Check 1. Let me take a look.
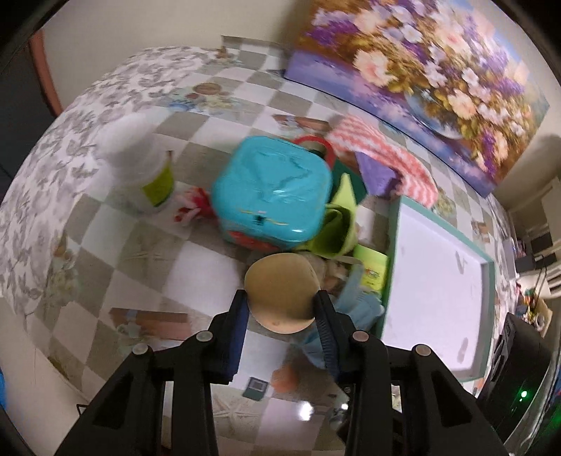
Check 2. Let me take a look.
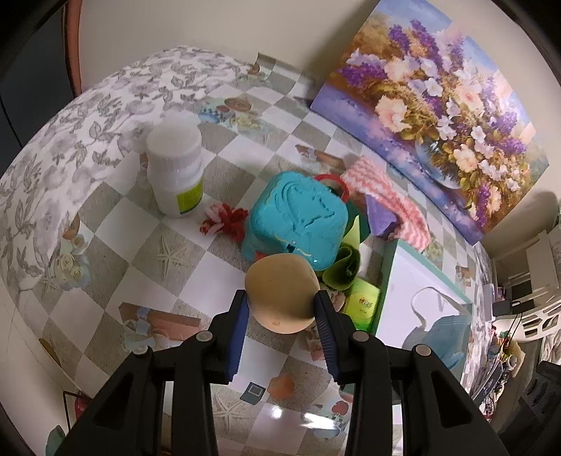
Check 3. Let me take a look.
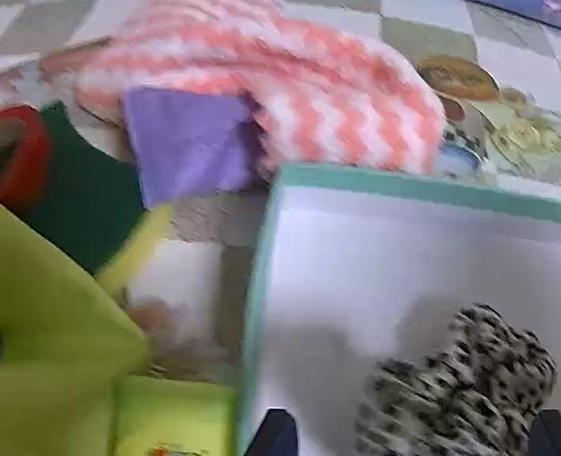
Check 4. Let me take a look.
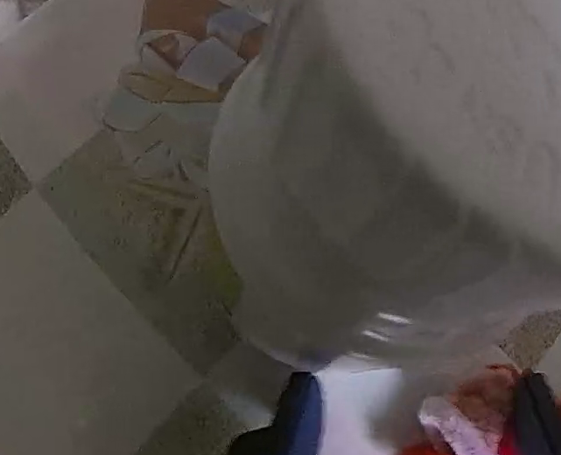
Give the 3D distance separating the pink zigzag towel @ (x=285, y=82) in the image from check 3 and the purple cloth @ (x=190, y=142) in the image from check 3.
46 mm
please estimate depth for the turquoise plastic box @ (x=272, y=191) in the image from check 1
145 mm
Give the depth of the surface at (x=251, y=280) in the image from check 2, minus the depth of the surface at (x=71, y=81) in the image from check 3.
-145 mm
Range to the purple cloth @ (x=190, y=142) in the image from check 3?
193 mm
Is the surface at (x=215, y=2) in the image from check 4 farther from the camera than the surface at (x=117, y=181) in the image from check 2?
no
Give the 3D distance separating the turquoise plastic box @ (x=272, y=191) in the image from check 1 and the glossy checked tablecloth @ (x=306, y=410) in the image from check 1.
215 mm
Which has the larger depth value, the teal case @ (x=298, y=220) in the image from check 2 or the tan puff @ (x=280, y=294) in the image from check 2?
the teal case
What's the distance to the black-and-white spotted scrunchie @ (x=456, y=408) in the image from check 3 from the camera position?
150 mm
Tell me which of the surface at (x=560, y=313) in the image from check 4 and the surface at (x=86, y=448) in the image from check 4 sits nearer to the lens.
the surface at (x=86, y=448) in the image from check 4
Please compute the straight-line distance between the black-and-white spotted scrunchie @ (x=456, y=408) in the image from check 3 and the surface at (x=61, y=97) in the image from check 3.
258 mm
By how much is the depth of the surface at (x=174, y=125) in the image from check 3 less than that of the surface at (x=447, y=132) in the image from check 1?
114 mm
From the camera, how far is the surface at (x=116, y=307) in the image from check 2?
172 mm
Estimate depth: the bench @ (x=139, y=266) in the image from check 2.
196 mm
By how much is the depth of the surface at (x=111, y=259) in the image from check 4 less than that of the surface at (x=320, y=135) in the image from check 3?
57 mm
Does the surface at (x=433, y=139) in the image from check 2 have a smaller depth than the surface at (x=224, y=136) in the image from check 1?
no
